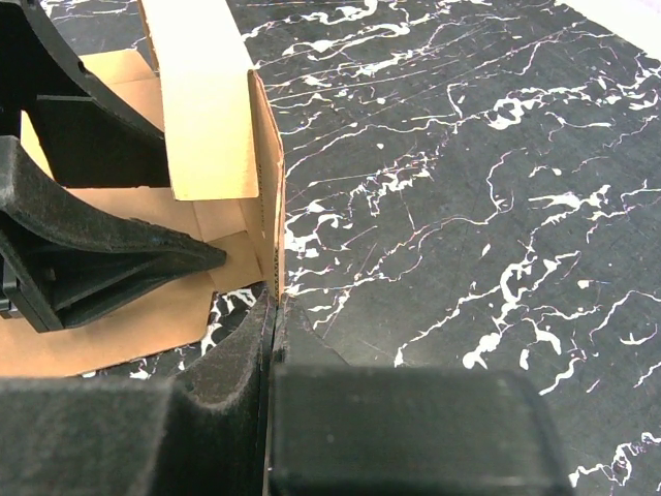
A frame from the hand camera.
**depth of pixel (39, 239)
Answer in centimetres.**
Roughly 14.0 cm

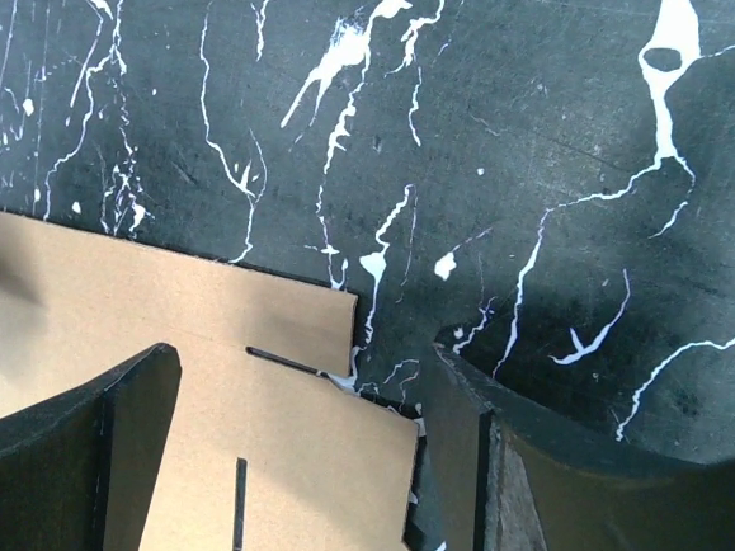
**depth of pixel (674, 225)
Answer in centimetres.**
Roughly 12.5 cm

